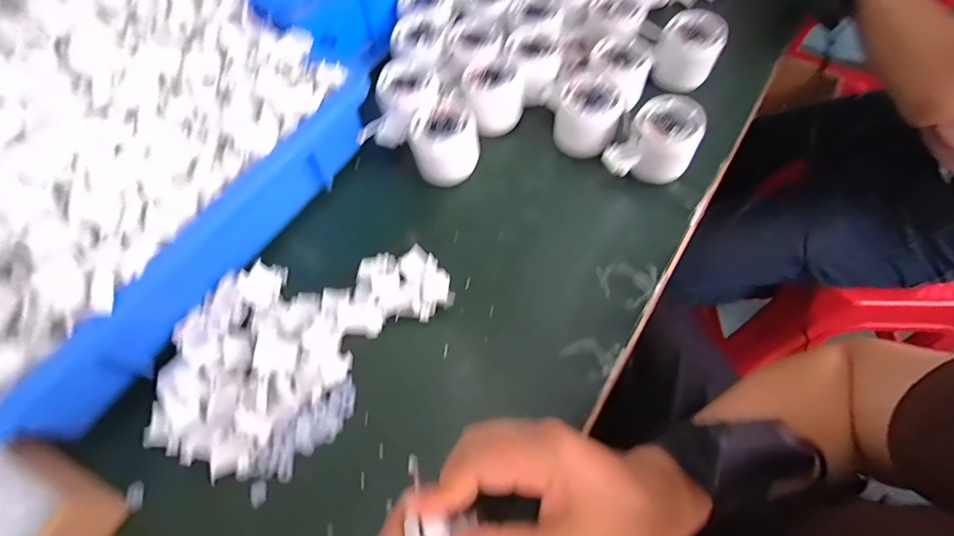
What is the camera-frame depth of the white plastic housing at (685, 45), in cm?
46.7
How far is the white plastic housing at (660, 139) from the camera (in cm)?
41.6
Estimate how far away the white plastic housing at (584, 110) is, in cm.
43.7
